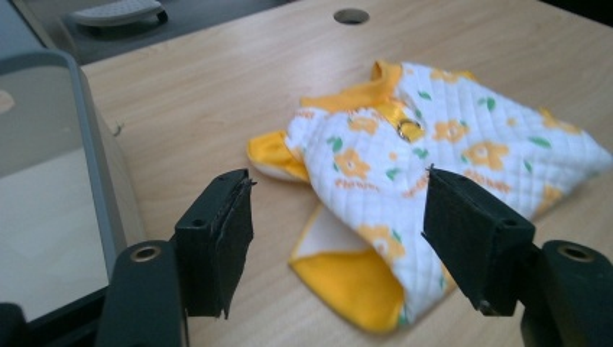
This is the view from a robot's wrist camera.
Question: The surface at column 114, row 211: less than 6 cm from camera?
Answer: No

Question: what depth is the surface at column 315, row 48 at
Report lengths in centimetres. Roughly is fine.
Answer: 38 cm

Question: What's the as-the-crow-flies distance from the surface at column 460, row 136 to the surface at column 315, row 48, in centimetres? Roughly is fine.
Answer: 21 cm

